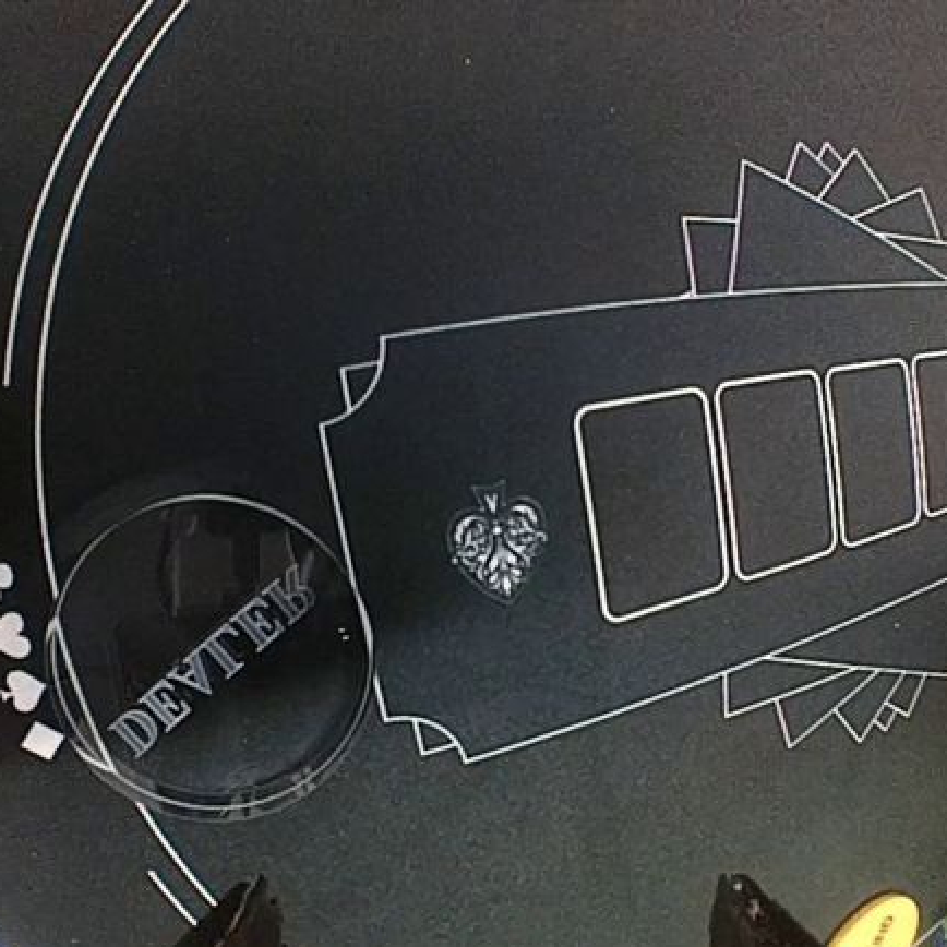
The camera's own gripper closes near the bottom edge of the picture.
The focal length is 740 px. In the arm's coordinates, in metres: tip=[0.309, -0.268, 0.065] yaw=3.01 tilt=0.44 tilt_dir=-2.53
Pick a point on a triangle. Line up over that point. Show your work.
Triangle: at (795, 241)
Spot straight below the gripper: (405, 767)
Error right in the image ≈ 0.099 m
Error up in the image ≈ 0.115 m
Image right, in the arm's axes = (cos(yaw), sin(yaw)) = (cos(3.01), sin(3.01)) = (-0.991, 0.131)
Image up, in the arm's axes = (-sin(yaw), cos(yaw)) = (-0.131, -0.991)
Move = error right · image right + error up · image up = 0.099 · (-0.991, 0.131) + 0.115 · (-0.131, -0.991) = (-0.113, -0.101) m
Target = tip + move = (0.309, -0.268) + (-0.113, -0.101) = (0.196, -0.369) m
Length of the move = √((-0.113)² + (-0.101)²) = 0.152 m
Lined up before moving (within 0.02 m)? 0.152 ≥ 0.02, so no
